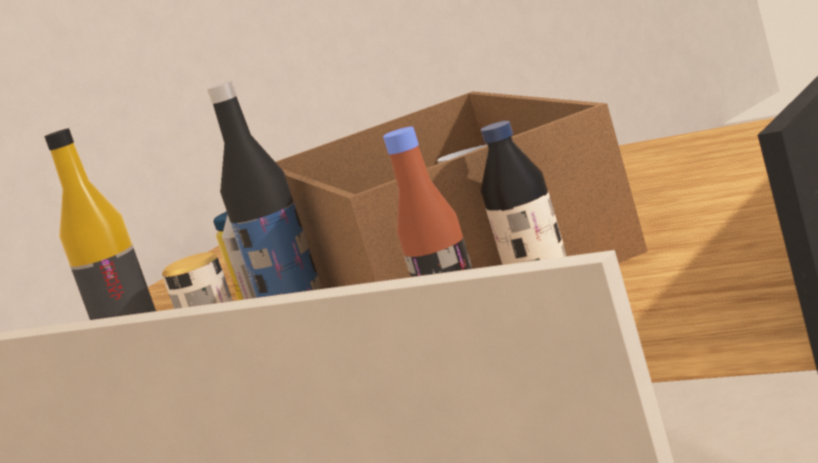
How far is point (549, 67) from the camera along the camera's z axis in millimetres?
5442

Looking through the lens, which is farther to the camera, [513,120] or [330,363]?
[513,120]

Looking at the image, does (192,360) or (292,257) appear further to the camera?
(292,257)

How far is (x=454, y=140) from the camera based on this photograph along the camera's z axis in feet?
6.29

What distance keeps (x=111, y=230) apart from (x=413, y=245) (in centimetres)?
44.7

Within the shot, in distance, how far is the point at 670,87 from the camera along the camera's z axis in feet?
19.48

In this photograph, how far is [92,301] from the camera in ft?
5.53

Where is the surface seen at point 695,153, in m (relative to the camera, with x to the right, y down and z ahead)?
(0.385, -0.104, 1.959)

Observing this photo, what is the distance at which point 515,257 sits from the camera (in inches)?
57.91

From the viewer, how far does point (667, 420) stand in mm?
3366

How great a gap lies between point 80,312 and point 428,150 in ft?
7.83

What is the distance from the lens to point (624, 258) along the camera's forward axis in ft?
5.18

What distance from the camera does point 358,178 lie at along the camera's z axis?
6.177 ft

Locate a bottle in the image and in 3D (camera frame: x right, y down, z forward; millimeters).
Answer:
[95,240], at (-357, 10, 1664)

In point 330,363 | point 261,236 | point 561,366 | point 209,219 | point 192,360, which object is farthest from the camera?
point 209,219

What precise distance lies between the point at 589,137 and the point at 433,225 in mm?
257

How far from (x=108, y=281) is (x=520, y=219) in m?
0.51

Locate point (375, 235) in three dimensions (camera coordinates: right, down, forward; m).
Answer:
(-0.034, 0.004, 1.487)
